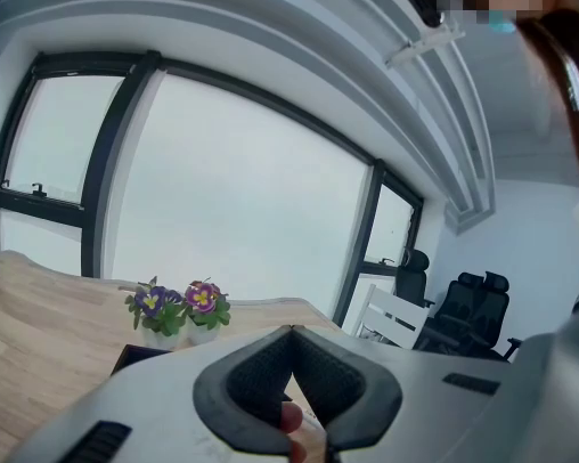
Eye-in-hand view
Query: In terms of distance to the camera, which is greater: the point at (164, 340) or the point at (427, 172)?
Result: the point at (427, 172)
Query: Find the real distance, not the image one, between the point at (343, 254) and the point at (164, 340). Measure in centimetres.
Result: around 123.9 cm
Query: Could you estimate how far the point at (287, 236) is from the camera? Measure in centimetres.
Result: around 105.6 cm
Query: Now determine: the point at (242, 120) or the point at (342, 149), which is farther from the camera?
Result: the point at (342, 149)
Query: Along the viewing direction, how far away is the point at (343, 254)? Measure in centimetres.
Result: around 129.4 cm
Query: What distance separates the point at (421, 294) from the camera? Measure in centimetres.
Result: around 106.1 cm
